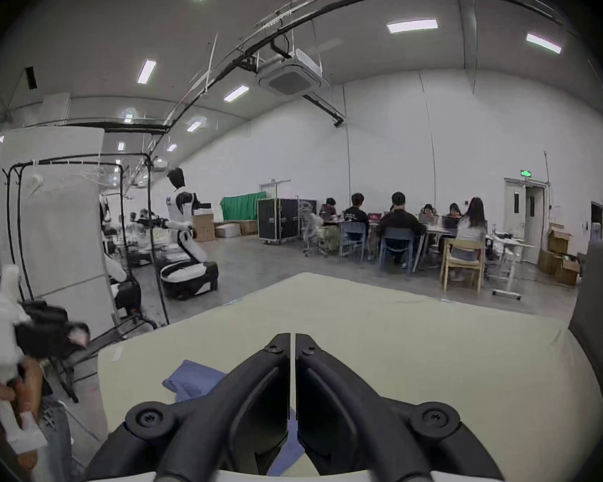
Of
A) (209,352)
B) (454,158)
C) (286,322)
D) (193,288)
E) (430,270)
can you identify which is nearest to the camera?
(209,352)

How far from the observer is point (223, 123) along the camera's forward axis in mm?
7830

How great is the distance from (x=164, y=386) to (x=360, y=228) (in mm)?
3273

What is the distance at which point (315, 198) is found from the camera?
693.9cm

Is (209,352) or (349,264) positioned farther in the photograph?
(349,264)

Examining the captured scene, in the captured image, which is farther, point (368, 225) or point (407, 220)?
point (368, 225)

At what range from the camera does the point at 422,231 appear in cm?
257.7

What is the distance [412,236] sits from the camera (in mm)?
2599

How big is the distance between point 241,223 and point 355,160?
4855 mm

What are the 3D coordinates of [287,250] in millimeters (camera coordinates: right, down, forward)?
(-345, 238, 4850)

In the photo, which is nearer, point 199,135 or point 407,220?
point 407,220

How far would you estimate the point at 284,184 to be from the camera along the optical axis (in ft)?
25.118

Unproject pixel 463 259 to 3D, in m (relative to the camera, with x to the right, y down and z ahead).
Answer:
(2.121, 0.199, 2.101)

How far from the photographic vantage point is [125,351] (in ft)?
1.709

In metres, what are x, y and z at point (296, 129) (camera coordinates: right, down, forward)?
(-0.145, -4.229, 6.959)

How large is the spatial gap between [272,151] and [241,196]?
99.65 inches

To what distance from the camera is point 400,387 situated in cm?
44.9

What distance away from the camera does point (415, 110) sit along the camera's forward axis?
4.465m

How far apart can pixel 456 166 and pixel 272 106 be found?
711.6cm

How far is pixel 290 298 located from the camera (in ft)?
3.689

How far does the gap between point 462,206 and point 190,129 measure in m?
10.382

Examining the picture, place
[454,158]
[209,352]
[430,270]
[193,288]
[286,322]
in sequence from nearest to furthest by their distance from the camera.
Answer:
[209,352] < [286,322] < [193,288] < [430,270] < [454,158]

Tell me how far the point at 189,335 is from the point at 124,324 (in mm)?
1483
